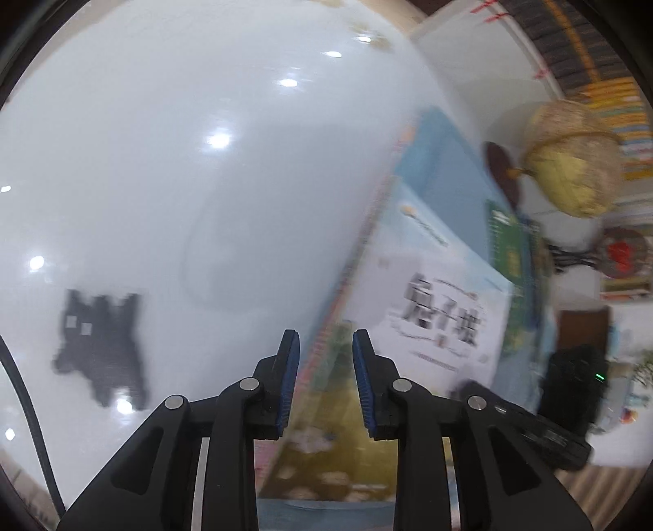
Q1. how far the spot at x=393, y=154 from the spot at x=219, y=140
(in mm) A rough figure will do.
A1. The spot at x=393, y=154 and the spot at x=219, y=140 sit about 149 mm from each other.

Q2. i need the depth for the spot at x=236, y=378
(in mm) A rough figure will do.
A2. The distance between the camera and the spot at x=236, y=378 comes out to 137 mm.

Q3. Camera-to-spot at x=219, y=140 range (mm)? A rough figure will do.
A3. The camera sees the spot at x=219, y=140 at a depth of 141 mm.

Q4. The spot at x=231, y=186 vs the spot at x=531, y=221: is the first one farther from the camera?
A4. no

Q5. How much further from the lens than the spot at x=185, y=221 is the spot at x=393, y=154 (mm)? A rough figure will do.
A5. The depth gap between the spot at x=185, y=221 and the farther spot at x=393, y=154 is 73 mm.

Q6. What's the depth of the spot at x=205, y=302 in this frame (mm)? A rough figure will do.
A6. The spot at x=205, y=302 sits 134 mm from the camera.

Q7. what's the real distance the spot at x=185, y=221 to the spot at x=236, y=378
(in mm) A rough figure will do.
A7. The spot at x=236, y=378 lies at a distance from the spot at x=185, y=221 of about 99 mm.

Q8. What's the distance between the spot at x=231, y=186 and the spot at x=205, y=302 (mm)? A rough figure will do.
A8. A string stretched from the spot at x=231, y=186 to the spot at x=205, y=302 would measure 73 mm.

